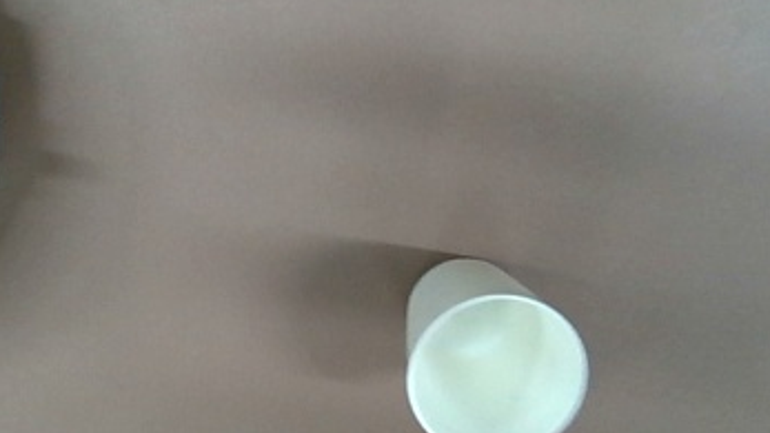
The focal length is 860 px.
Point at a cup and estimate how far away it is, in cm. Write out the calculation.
Pixel: (520, 400)
Edges: (409, 359), (586, 359)
Span in the image = 586 − 409 = 177 px
Physical span ≈ 7.6 cm
Depth = focal length × physical span ÷ span in the image = 860 × 7.6 ÷ 177 = 36.9 cm
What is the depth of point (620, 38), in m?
0.42
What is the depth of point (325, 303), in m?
0.45
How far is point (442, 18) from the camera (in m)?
0.41
